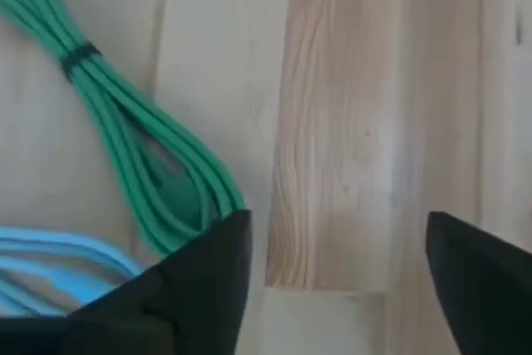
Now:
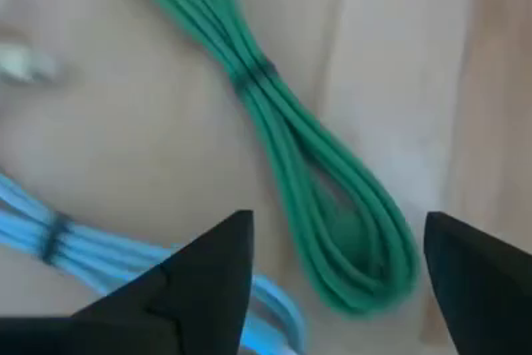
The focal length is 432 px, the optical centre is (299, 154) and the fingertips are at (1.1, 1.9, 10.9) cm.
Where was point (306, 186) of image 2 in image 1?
[135, 154]
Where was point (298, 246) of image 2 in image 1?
[130, 210]
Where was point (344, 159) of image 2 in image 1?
[175, 132]
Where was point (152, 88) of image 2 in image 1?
out of view
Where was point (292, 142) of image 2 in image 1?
[121, 115]
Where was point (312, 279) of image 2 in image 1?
[147, 239]
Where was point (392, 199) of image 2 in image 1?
[223, 164]
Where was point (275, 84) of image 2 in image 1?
[100, 64]
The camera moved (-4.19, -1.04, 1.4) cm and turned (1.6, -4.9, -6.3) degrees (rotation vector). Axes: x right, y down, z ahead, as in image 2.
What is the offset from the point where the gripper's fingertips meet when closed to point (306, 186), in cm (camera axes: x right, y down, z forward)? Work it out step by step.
In image 1: (135, 154)
Lens distortion: small
With the camera's turn undone = (135, 154) rotated by (-1.6, 4.9, 6.3) degrees = (176, 150)
Shift in x = 176 - 306 = -130 px
Pixels from centre = 176 - 299 = -123 px
Depth = (focal length · move right - pixels from centre · move ahead) / shift = (432 · (-4.19) - (-123) · 1.4) / (-130) = (-1810.08 - (-172.2)) / (-130) = -1637.88 / (-130) = 12.6 cm
Right of the camera = (x - centre x) · depth / focal length = (306 - 299) · 12.6 / 432 = 0.2 cm
Down from the camera = (y - centre y) · depth / focal length = (186 - 154) · 12.6 / 432 = 0.9 cm
Offset = (right, down, depth) - fingertips = (0.2, 0.9, 12.6) - (1.1, 1.9, 10.9) = (-0.9, -1.0, 1.7) cm
If I closed now, would that point be between the fingertips? no
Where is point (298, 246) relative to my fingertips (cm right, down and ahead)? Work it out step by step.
In image 1: (130, 210)
Lens distortion: small
With the camera's turn undone = (130, 210) rotated by (-1.6, 4.9, 6.3) degrees = (165, 204)
Shift in x = 165 - 298 = -133 px
Pixels from centre = 165 - 299 = -134 px
Depth = (focal length · move right - pixels from centre · move ahead) / shift = (432 · (-4.19) - (-134) · 1.4) / (-133) = (-1810.08 - (-187.6)) / (-133) = -1622.48 / (-133) = 12.2 cm
Right of the camera = (x - centre x) · depth / focal length = (298 - 299) · 12.2 / 432 = 0.0 cm
Down from the camera = (y - centre y) · depth / focal length = (246 - 154) · 12.2 / 432 = 2.6 cm
Offset = (right, down, depth) - fingertips = (0.0, 2.6, 12.2) - (1.1, 1.9, 10.9) = (-1.1, 0.7, 1.3) cm
If I closed now, would that point be between the fingertips? maybe
